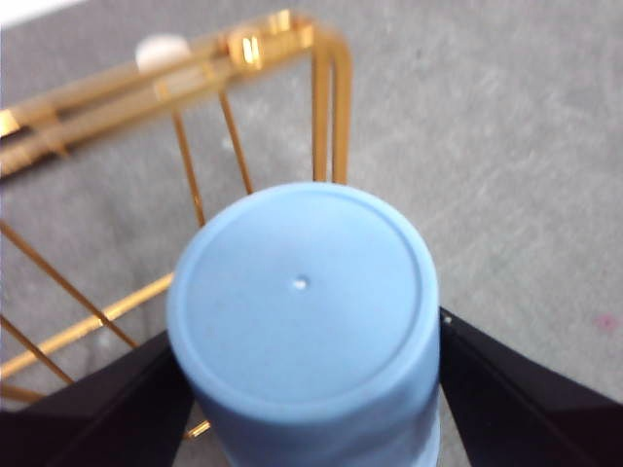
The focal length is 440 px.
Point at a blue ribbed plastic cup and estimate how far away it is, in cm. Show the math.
Location: (304, 304)
Endpoints: (168, 324), (438, 324)
Span in pixels = 438 - 168 = 270 px
Real span: about 5.5 cm
Distance = focal length * real span / span in pixels = 440 * 5.5 / 270 = 9.0 cm
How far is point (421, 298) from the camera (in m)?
0.089
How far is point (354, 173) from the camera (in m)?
0.316
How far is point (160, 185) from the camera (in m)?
0.312
